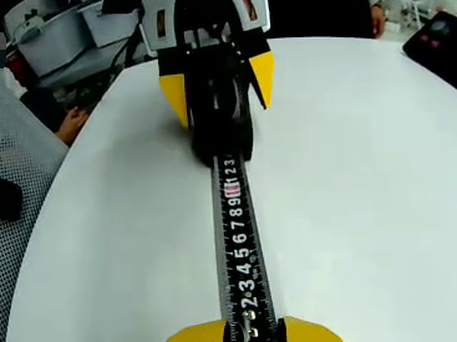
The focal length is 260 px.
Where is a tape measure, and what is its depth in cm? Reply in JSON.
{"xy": [247, 302], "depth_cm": 12.4}
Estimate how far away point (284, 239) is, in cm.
16.9
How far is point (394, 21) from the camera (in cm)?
345.8
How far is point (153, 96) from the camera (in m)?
0.349
